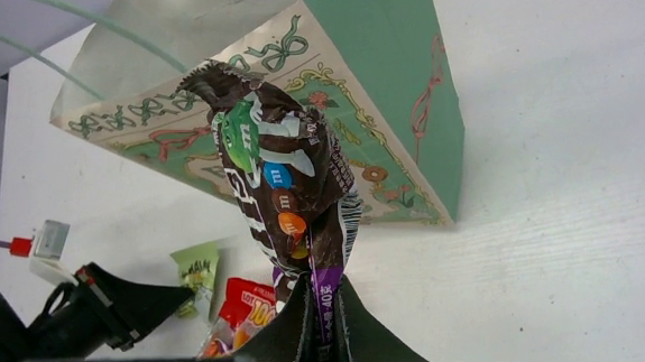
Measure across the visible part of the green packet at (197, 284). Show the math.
Actual size ≈ 8.5 cm
Edge pixels: (194, 247), (200, 312)
Size in the image = √((200 - 194)² + (312 - 247)²) = 65 px
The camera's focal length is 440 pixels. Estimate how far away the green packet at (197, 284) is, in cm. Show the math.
Depth = focal length · actual size / size in the image = 440 · 8.5 / 65 = 57.5 cm
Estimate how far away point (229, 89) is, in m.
0.120
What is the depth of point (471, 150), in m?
0.440
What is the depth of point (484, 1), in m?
0.462
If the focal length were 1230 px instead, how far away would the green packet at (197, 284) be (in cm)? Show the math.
Depth = focal length · actual size / size in the image = 1230 · 8.5 / 65 = 160.8 cm
